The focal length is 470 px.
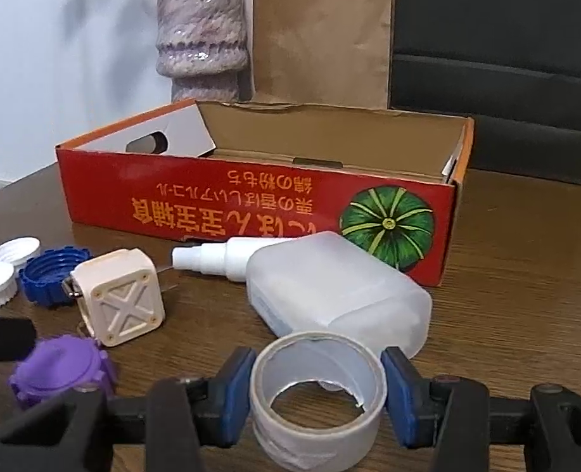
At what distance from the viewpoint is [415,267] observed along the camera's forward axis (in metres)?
0.29

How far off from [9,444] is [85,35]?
921mm

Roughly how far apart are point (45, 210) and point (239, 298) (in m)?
0.28

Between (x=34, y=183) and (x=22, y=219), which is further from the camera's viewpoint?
(x=34, y=183)

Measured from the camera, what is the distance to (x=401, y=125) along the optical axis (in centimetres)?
47.7

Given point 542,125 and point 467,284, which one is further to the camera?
point 542,125

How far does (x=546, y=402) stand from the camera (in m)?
0.08

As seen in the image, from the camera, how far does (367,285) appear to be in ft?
0.72

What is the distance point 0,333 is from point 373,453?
159mm

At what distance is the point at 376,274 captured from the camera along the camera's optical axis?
8.88 inches

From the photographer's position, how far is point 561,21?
426 mm

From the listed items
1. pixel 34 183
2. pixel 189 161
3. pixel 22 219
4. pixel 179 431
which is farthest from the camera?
pixel 34 183

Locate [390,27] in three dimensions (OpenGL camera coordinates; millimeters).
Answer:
(123, 265, -546)

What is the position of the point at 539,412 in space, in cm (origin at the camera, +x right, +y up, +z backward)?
(4.7, -3.4, -7.6)

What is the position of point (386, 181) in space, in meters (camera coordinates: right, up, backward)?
(0.056, 0.032, -0.273)

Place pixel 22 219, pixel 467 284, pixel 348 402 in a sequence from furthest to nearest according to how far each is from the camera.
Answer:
pixel 22 219 → pixel 467 284 → pixel 348 402

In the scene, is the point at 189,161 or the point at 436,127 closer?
the point at 189,161

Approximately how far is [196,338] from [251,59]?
1.777ft

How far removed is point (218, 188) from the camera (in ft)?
1.05

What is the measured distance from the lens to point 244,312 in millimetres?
275

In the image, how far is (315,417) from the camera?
7.84 inches

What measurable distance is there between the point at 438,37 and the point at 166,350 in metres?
0.45

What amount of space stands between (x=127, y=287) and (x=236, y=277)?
77mm
